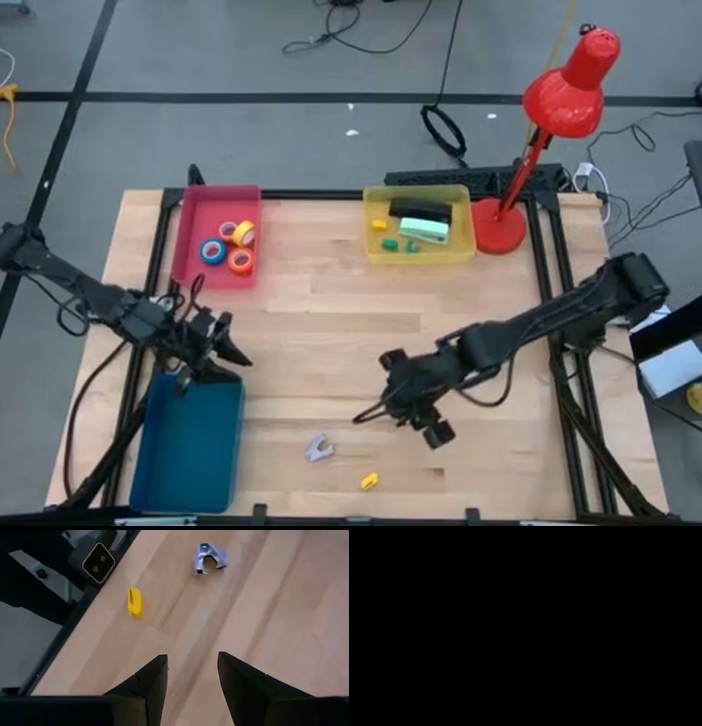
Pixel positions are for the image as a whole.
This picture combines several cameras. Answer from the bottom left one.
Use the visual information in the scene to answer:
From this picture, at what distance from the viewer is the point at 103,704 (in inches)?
1.38

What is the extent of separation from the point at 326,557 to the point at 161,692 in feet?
0.98

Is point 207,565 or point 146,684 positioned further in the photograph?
point 207,565

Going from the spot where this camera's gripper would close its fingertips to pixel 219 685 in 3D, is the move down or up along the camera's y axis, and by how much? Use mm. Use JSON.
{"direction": "down", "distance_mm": 50}

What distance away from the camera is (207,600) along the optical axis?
0.25 meters

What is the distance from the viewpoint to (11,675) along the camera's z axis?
0.90m

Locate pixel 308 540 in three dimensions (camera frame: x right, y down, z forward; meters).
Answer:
(0.193, -0.129, 0.252)

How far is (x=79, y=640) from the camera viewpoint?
0.25 m

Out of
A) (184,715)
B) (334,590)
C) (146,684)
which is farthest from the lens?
(334,590)

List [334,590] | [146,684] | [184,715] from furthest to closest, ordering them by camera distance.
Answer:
1. [334,590]
2. [184,715]
3. [146,684]

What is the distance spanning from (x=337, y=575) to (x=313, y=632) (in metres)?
0.09

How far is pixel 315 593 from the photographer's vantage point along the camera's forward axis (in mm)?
233

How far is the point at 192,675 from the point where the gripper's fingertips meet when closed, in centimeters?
12.0

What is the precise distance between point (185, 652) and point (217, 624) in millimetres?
56

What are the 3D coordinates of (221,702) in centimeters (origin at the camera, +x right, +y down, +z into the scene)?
(5.4, 8.8, 20.9)

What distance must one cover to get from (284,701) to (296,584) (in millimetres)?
245

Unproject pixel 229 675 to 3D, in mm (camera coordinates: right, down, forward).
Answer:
(27, 23, 87)

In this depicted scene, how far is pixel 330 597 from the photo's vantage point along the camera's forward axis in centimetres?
22.9

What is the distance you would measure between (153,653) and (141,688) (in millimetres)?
173

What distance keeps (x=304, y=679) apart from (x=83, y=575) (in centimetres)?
30.8

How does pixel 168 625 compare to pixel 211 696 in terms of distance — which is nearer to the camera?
pixel 211 696

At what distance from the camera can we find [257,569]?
251 millimetres

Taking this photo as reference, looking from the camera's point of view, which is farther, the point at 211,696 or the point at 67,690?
the point at 67,690

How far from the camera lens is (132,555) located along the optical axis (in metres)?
0.28

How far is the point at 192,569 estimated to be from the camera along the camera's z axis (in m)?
0.26

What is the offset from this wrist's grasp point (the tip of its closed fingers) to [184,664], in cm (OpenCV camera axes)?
(0.2, 2.6, 11.7)

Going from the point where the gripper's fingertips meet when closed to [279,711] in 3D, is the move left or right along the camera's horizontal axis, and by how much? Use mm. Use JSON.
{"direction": "right", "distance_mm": 20}
